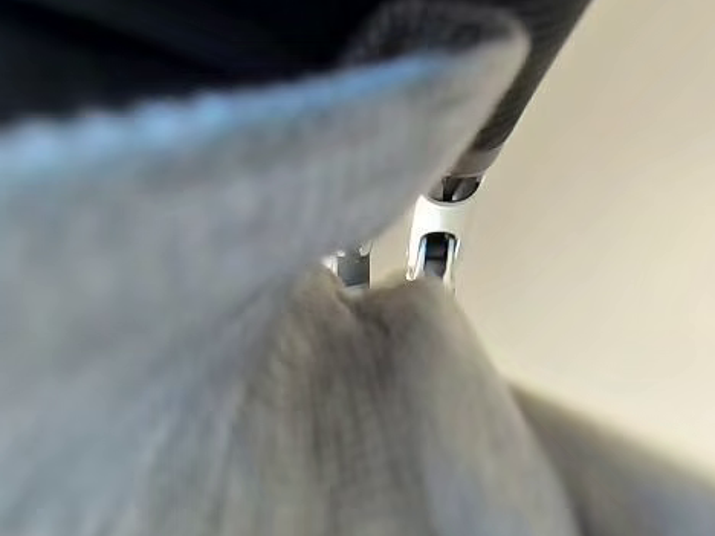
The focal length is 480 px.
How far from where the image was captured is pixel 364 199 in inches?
2.96

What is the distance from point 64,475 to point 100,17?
48 mm

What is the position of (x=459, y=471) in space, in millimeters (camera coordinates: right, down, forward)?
(14, 28, 65)

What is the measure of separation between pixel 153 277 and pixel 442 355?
4.5 cm

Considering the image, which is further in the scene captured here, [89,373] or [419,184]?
[419,184]

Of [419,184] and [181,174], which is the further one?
[419,184]

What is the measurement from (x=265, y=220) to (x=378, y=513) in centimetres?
4.1

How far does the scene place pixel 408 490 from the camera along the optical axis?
6.3 cm

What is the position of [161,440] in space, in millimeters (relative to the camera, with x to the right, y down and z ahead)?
(-24, 21, 56)

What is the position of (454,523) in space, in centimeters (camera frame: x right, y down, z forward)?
(1.2, 3.3, 6.1)

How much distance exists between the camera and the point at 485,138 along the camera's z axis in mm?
88

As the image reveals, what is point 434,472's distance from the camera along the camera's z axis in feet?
0.212

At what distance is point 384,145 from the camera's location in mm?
72

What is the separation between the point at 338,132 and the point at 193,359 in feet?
0.122

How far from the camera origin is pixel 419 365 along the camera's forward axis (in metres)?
0.074

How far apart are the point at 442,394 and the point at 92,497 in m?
0.048

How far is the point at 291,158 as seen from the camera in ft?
0.226

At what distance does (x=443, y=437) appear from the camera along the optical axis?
0.221 ft

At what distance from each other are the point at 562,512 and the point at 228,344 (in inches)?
1.98

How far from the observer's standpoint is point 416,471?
0.065 m
